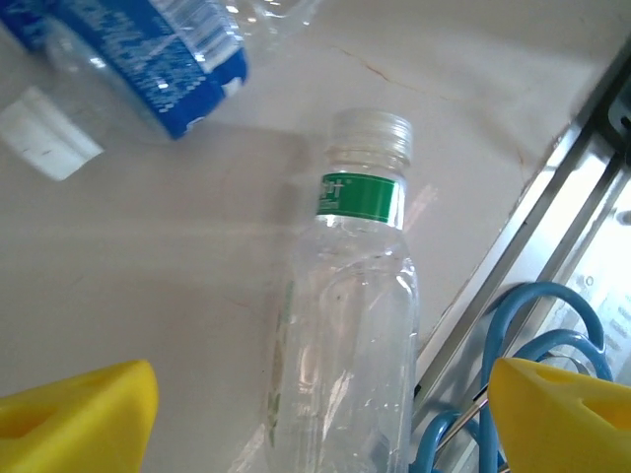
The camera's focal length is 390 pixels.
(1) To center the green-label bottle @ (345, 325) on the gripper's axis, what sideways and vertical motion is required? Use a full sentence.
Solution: Aligning the claw with the green-label bottle @ (345, 325) in the end effector's frame takes 1.0 cm right and 2.5 cm down.
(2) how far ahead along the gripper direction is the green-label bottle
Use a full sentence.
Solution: The gripper's remaining advance to be level with the green-label bottle is 5.2 cm.
